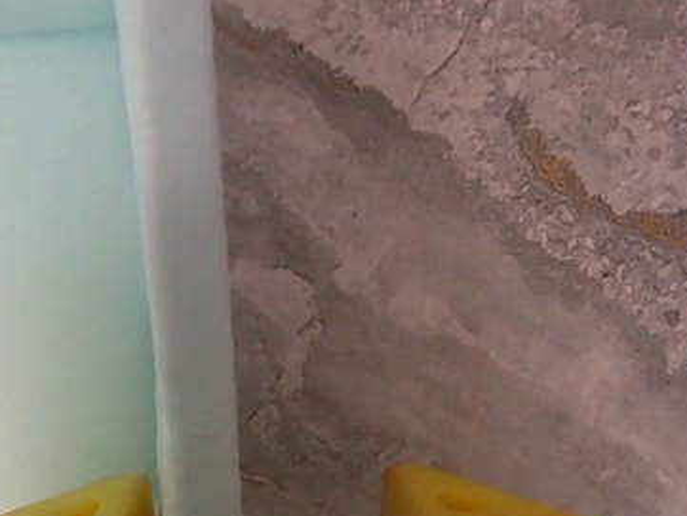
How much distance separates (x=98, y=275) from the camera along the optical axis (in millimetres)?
95

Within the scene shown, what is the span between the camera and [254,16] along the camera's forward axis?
0.308ft

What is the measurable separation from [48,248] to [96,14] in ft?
0.101

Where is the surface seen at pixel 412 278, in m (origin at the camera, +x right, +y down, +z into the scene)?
(0.009, 0.003, 0.101)

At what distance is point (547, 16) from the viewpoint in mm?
97

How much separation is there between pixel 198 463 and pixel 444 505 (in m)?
0.031

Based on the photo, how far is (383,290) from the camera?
101 millimetres

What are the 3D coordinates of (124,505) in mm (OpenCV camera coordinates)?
(-24, 27, 80)

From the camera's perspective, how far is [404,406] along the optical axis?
0.104 m

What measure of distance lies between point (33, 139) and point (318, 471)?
0.193ft

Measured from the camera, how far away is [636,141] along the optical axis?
0.331 ft

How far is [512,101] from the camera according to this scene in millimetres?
99

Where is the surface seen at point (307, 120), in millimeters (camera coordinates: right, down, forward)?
(-5, -18, 97)

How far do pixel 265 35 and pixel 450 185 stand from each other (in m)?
0.031

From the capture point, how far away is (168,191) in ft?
0.302

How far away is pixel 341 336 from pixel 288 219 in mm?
17

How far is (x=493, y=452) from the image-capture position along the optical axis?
0.106 meters
